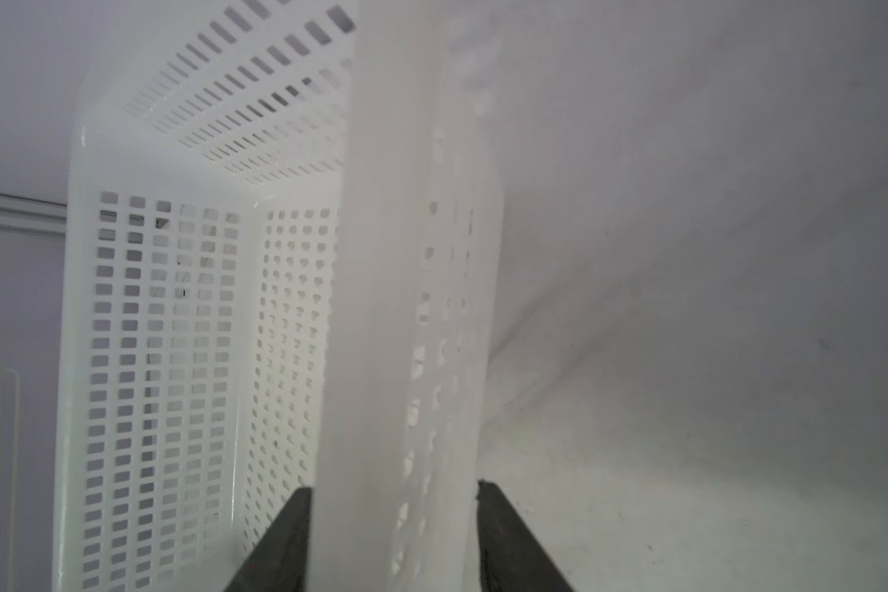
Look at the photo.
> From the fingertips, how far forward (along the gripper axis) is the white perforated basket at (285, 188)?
15.2 cm along the approach axis.
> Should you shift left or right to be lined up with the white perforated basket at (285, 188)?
Left, as far as I can tell.
